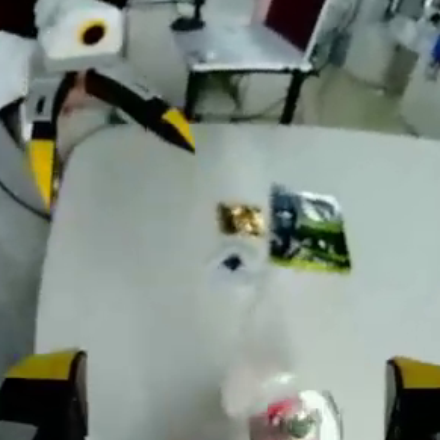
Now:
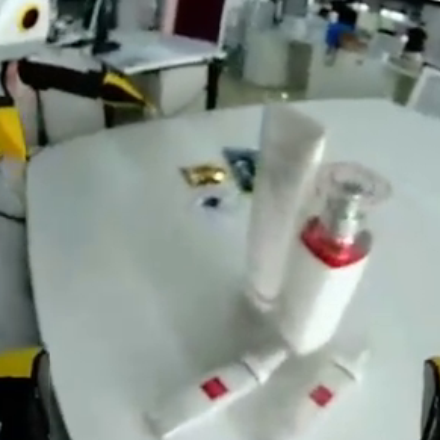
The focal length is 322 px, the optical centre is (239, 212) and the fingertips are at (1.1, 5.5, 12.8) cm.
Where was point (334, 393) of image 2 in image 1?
out of view
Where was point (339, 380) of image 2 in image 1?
out of view
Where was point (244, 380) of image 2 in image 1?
out of view
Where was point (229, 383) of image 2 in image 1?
out of view
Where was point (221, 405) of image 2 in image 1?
out of view
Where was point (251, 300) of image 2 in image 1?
[222, 397]
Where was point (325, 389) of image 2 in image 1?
out of view
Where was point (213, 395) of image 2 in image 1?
out of view
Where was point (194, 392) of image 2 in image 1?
out of view
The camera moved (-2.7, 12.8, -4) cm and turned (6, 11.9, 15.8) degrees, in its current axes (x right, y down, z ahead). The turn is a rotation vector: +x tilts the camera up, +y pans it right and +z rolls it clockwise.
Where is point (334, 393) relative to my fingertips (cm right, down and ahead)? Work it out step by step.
In image 1: out of view, so can't triangulate
Depth by eye ~ 19.7 cm
Right of the camera ~ 6.8 cm
Down from the camera ~ 13.0 cm
From the fingertips = (right, down, depth) - fingertips = (6.8, 13.0, 19.7) - (1.1, 5.5, 12.8) = (5.7, 7.5, 6.9) cm
Between the fingers? no
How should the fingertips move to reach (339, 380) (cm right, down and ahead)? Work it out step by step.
In image 1: out of view, so can't triangulate
Depth by eye ~ 20.6 cm
Right of the camera ~ 7.4 cm
Down from the camera ~ 12.4 cm
From the fingertips = (right, down, depth) - fingertips = (7.4, 12.4, 20.6) - (1.1, 5.5, 12.8) = (6.3, 6.9, 7.8) cm
Between the fingers? no
